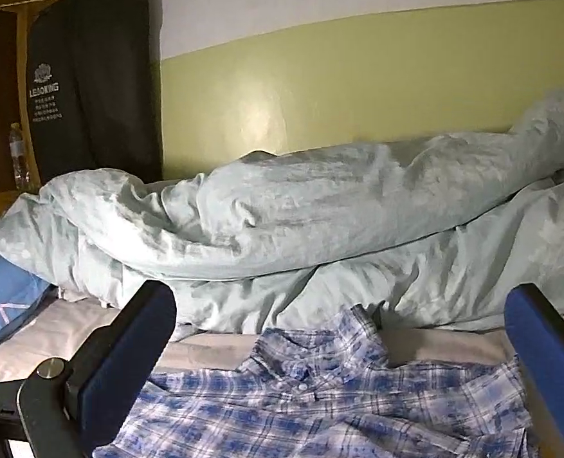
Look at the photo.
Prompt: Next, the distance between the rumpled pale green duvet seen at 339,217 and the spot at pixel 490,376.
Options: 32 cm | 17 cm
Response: 32 cm

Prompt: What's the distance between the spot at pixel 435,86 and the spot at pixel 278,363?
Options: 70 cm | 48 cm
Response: 70 cm

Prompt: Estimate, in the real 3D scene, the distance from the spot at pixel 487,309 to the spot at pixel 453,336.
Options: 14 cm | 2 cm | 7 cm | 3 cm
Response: 7 cm

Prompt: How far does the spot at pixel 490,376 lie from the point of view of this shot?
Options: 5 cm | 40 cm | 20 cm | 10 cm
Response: 40 cm

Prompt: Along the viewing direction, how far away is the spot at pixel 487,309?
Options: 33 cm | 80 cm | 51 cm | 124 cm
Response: 51 cm

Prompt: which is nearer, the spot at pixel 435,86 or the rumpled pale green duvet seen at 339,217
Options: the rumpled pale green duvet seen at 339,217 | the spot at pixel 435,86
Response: the rumpled pale green duvet seen at 339,217

